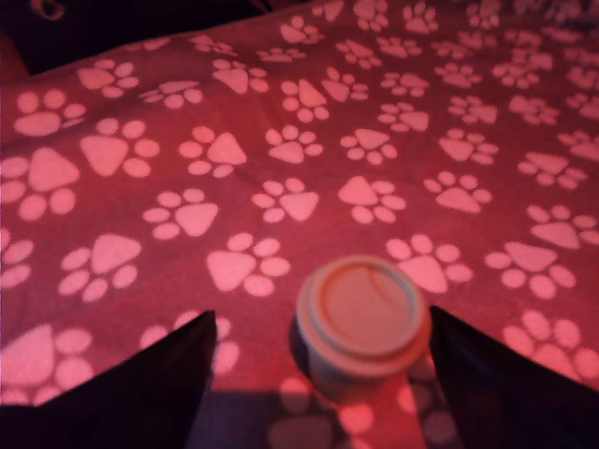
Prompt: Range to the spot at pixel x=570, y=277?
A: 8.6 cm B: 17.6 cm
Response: B

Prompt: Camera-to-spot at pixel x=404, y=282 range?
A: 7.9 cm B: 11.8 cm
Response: B

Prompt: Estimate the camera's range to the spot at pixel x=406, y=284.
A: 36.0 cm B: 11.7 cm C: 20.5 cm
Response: B

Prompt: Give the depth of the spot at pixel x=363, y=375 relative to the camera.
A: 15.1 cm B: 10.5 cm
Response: B

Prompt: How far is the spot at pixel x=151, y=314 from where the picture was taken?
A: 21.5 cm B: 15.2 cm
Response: B

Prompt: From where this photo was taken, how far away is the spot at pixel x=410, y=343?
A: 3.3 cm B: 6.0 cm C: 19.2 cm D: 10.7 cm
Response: D

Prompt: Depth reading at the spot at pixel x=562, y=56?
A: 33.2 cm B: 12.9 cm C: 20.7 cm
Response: A

